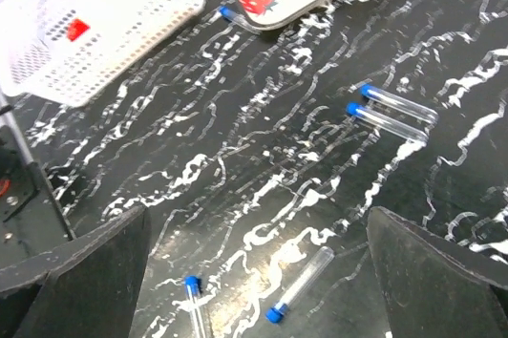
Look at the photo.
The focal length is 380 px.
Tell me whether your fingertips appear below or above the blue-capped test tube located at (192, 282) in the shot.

The fingertips appear above the blue-capped test tube located at (192, 282) in the shot.

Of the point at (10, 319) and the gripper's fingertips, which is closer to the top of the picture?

The gripper's fingertips are nearer the top of the picture than the point at (10, 319).

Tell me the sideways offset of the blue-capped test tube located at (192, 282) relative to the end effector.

In the left-right direction, the blue-capped test tube located at (192, 282) is displaced from the claw by 7.2cm to the left.

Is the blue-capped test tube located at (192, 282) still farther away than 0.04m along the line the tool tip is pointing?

yes

